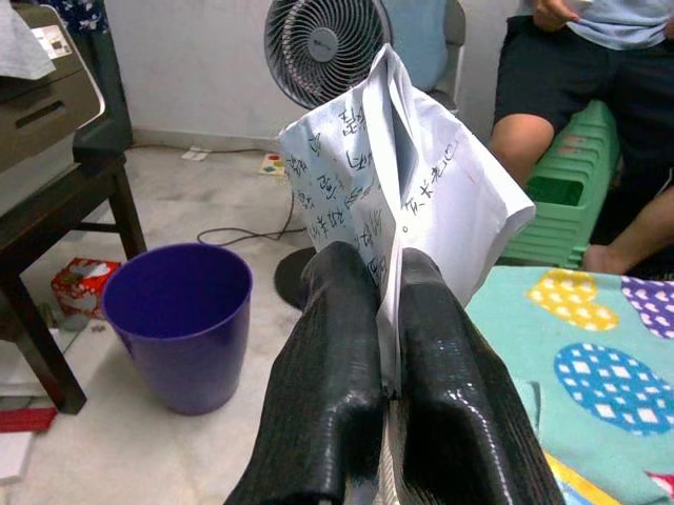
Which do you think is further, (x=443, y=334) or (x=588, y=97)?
(x=588, y=97)

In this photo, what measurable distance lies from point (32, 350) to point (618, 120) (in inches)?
54.36

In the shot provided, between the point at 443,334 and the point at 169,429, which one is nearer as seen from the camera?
the point at 443,334

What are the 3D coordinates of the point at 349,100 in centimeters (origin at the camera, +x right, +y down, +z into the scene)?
(0.4, -3.6, 10.5)

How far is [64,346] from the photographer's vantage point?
40.36 inches

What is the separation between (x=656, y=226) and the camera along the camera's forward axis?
104.4cm

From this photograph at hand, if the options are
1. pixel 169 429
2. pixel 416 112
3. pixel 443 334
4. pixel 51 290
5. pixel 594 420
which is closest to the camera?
pixel 443 334

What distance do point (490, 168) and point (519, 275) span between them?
660 mm

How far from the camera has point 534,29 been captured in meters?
1.01

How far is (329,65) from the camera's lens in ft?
2.75

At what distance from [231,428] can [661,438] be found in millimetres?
738

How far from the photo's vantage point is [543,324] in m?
0.60

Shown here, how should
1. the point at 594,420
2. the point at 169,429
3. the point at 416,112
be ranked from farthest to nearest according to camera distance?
1. the point at 169,429
2. the point at 594,420
3. the point at 416,112

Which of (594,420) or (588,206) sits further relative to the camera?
(588,206)

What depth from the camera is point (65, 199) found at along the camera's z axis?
803 mm

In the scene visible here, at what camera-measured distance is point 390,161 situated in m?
0.09

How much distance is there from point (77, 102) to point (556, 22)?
102.0cm

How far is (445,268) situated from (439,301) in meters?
0.03

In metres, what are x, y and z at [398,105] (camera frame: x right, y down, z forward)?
(0.015, -0.033, 0.099)

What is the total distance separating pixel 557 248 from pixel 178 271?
1.06 metres

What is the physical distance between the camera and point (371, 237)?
91mm

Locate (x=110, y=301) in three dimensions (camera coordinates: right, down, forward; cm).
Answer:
(-41.8, 10.1, 79.6)

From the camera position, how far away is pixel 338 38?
2.671 feet
